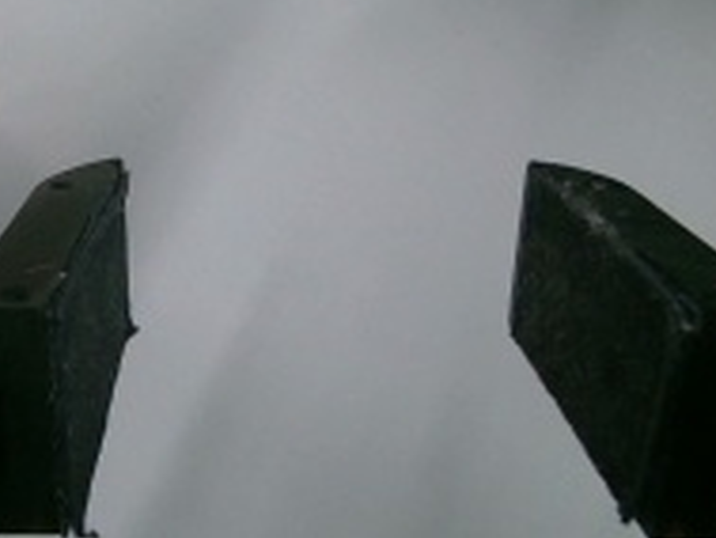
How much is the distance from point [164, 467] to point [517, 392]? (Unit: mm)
About 94 mm, straight-line.
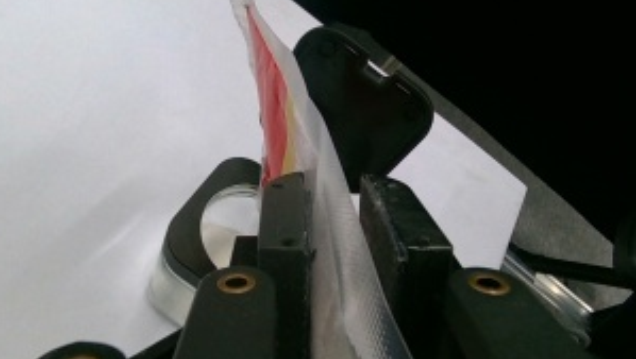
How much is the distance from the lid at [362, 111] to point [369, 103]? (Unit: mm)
About 5 mm, straight-line.
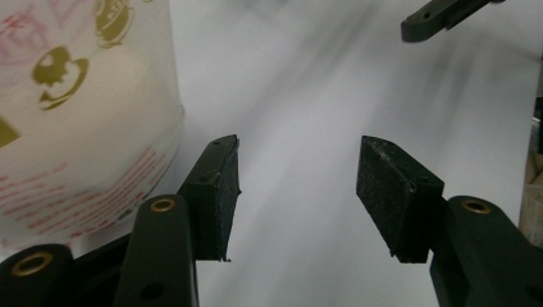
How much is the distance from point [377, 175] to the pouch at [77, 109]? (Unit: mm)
About 93 mm, straight-line.
